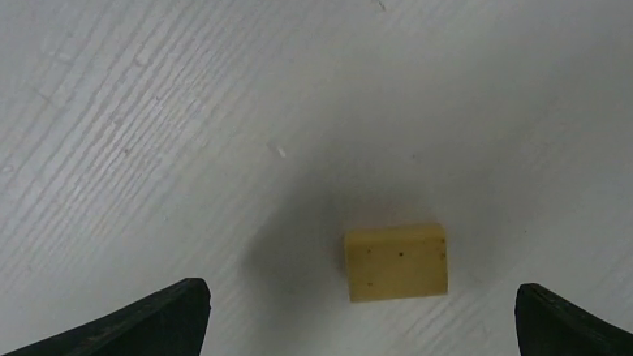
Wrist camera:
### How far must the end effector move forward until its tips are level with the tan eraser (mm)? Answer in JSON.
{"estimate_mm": 13}

